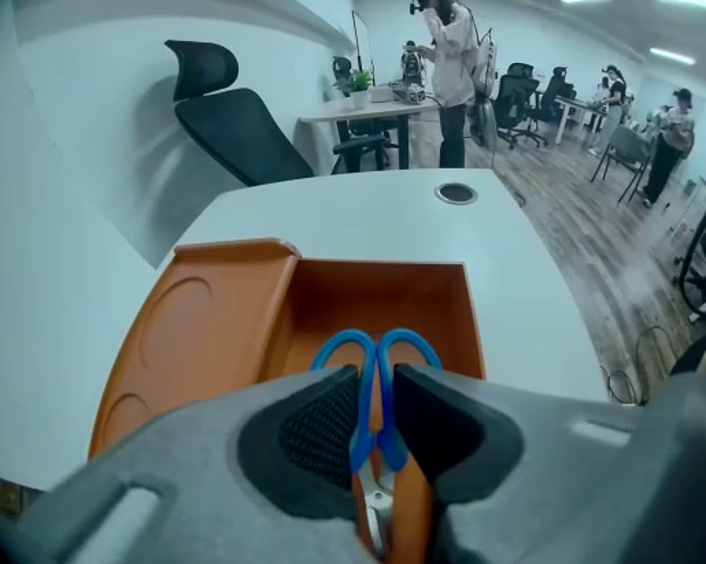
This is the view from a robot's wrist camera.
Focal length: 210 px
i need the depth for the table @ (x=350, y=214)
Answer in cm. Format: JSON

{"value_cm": 28.6}

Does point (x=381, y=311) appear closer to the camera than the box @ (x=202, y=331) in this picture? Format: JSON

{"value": false}

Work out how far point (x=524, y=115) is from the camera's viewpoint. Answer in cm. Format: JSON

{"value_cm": 160.1}

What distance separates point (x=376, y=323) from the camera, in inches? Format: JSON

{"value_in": 6.9}

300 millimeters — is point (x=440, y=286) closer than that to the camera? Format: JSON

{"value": true}

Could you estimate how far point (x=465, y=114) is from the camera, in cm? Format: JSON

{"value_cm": 108.0}

